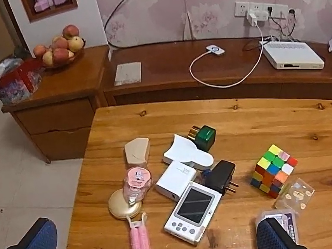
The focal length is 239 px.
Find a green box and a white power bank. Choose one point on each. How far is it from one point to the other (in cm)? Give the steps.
Green box: at (203, 137), depth ≈ 40.9 cm
White power bank: at (175, 182), depth ≈ 37.4 cm
Offset across the image ≈ 8.8 cm
Depth offset = 40.9 − 37.4 = 3.5 cm
Distance = √(offset across the image² + depth offset²) = √(8.8² + 3.5²) = 9.5 cm
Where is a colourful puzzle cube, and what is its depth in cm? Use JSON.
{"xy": [274, 174], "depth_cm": 32.9}
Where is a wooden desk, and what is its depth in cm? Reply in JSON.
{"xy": [329, 242], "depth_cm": 29.4}
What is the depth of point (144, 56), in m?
1.20
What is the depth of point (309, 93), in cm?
105.4
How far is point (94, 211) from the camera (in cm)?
38.8
